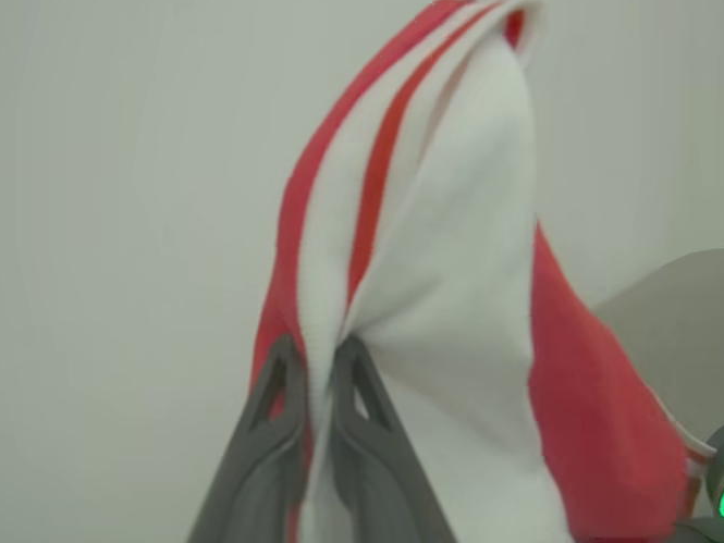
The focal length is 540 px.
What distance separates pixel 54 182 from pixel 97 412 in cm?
21.9

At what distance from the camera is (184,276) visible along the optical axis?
1.774 ft

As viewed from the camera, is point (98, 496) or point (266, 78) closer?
point (98, 496)

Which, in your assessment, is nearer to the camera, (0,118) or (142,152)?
(0,118)

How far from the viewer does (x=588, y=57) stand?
0.859m

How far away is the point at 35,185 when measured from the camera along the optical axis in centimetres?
44.9

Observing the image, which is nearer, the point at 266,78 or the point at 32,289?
the point at 32,289

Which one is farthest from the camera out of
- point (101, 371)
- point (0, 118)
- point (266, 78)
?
point (266, 78)

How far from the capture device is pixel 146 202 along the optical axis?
20.16 inches

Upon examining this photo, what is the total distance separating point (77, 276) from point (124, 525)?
25.1cm

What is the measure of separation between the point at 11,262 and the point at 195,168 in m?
0.194

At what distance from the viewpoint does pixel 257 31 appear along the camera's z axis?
1.889 feet

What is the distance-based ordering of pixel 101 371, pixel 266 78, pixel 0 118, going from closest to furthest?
pixel 0 118 < pixel 101 371 < pixel 266 78

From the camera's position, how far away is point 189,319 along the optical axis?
546mm

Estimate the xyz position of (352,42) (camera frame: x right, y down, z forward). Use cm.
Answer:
(-1.2, -28.0, 65.7)

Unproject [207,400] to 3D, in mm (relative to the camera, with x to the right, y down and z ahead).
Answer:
(-166, 140, 563)

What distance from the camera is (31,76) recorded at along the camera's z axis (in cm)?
44.2

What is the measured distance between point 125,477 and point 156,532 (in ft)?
0.239

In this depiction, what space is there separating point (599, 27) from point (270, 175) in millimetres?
619

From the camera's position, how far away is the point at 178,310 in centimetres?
53.8

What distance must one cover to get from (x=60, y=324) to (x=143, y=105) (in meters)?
0.223

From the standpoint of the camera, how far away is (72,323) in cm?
47.3

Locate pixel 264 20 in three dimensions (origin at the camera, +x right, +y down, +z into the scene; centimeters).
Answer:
(-10.7, -27.5, 58.0)
